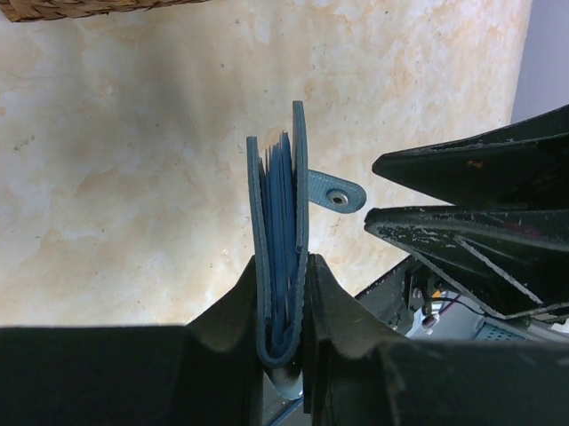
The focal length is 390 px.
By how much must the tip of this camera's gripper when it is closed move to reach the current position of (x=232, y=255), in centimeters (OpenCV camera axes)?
(-3.7, 0.9, 10.7)

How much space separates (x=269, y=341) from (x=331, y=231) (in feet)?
0.806

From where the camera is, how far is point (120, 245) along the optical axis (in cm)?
19.7

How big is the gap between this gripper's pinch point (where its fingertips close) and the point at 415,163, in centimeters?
7.6

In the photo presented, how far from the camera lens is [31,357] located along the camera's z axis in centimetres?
3.3

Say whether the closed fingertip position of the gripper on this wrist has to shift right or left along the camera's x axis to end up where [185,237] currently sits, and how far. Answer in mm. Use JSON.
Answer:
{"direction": "left", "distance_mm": 60}

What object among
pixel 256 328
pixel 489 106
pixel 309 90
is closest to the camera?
pixel 256 328

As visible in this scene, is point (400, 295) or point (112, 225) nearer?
point (112, 225)

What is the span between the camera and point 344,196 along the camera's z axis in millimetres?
162

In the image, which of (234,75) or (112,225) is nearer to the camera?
(112,225)

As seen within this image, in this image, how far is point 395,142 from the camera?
0.376 m

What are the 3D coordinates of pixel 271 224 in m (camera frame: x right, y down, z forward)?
(-0.004, 0.003, 0.108)

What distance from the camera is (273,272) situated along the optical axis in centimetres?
10.0

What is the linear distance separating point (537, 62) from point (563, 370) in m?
0.758

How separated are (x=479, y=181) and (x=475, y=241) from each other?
34 millimetres

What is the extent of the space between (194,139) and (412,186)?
11.9 centimetres

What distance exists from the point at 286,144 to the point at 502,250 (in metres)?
0.105

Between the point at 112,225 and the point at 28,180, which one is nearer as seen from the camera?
the point at 28,180

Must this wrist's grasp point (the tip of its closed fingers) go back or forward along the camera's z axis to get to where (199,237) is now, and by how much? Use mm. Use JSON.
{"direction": "forward", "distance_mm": 83}

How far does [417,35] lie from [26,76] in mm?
325

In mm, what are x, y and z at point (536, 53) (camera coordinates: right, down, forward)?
(415, -262, 619)

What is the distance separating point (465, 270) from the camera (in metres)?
0.177

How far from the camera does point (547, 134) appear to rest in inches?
5.95

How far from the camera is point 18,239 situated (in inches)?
6.44

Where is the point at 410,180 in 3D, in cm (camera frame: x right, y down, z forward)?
(6.1, -1.6, 18.6)

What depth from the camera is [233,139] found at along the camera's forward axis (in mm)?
233

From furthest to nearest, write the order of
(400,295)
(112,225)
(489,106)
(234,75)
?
(489,106) → (400,295) → (234,75) → (112,225)
